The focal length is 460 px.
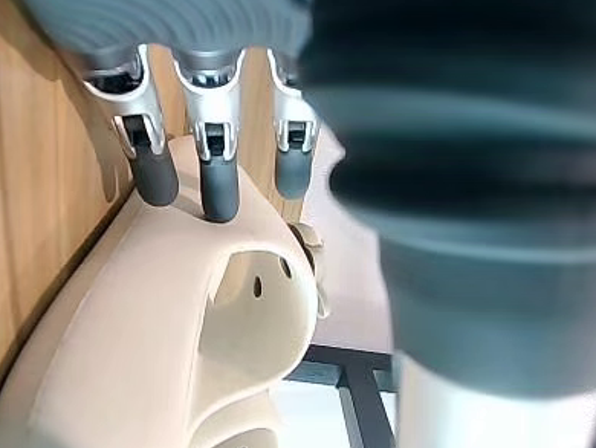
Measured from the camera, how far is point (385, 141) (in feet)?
0.168

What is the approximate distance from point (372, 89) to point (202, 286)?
58 millimetres

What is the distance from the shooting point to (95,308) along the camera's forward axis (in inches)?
2.73

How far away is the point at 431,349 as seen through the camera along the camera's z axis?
62 millimetres

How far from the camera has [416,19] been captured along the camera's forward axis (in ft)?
0.143

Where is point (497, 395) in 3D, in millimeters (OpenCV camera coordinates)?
(25, 21, 57)

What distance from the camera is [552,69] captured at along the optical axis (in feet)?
0.143

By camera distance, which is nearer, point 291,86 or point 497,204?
point 497,204

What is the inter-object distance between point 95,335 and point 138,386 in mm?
10

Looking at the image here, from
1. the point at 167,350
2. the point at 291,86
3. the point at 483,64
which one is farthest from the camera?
the point at 291,86

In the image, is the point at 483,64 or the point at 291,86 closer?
the point at 483,64

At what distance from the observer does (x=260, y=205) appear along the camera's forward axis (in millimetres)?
140

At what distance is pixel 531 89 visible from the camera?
4.4 cm

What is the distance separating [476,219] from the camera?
0.046 meters

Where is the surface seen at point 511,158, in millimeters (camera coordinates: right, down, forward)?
(19, -6, 46)

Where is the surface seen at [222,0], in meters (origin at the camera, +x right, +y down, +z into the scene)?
(-0.009, -0.025, 0.055)

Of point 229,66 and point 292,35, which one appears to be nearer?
point 292,35

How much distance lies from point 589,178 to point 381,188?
1.9 centimetres

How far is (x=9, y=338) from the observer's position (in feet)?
0.200

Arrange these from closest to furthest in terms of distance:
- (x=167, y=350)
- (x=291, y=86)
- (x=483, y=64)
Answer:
(x=483, y=64)
(x=167, y=350)
(x=291, y=86)

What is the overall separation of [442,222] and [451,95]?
0.47 inches

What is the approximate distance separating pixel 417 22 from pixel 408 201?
17 mm
